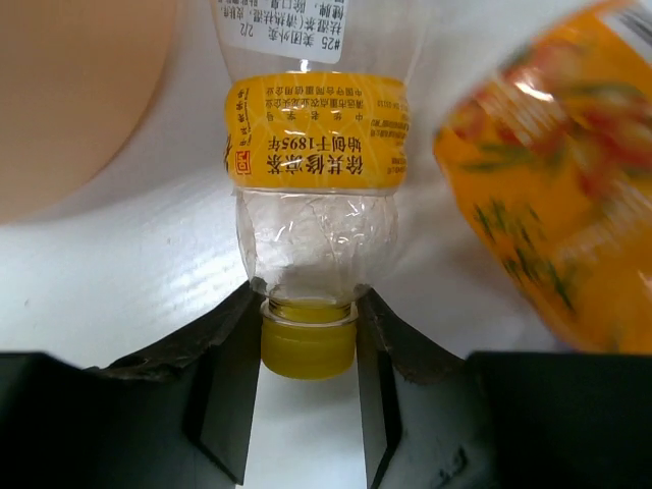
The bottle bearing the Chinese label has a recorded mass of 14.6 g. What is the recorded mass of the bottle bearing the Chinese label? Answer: The recorded mass of the bottle is 14.6 g.
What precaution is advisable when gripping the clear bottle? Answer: Avoid squeezing it too hard.
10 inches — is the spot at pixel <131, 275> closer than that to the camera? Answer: yes
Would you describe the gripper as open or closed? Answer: Partly open.
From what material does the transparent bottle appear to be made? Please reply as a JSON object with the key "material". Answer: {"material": "plastic"}
